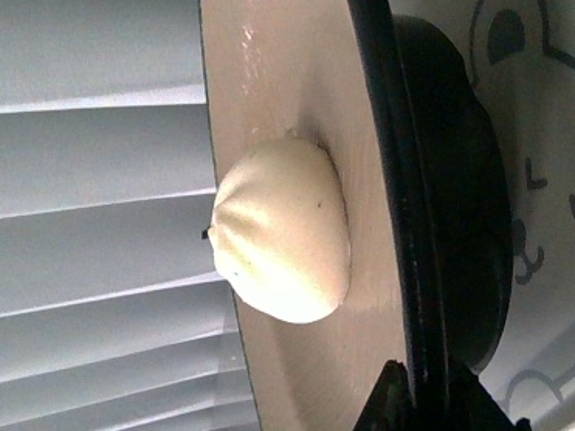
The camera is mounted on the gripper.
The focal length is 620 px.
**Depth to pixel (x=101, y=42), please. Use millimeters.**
~396 millimeters

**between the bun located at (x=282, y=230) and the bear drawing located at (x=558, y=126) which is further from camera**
the bun

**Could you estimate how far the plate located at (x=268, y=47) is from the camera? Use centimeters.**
~20.9 centimeters

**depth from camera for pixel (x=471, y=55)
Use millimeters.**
~166 millimeters

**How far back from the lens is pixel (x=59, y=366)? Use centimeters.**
~73.2 centimeters

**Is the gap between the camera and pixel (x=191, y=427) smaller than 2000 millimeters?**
yep

